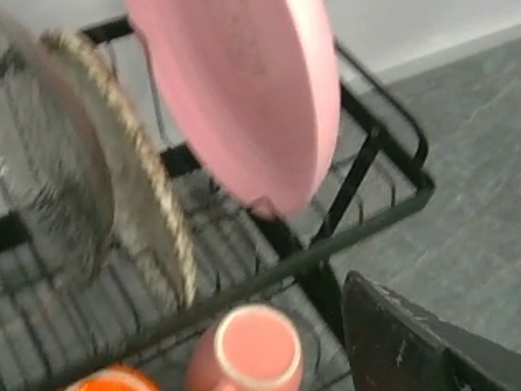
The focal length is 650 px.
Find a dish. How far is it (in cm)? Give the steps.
Pixel: (150, 225)
Opposite edges: (68, 32), (184, 305)
Apparent size = √((184 − 68)² + (305 − 32)²) = 297 px
Actual size ≈ 14.8 cm
Distance = focal length × actual size / apparent size = 650 × 14.8 / 297 = 32.4 cm
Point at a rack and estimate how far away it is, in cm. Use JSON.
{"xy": [51, 332], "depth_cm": 56.2}
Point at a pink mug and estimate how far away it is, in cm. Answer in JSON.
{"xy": [246, 365], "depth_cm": 42.1}
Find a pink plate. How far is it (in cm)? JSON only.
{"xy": [228, 14], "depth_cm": 33.9}
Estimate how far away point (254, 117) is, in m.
0.353
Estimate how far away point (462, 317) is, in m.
0.590
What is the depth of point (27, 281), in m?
0.582
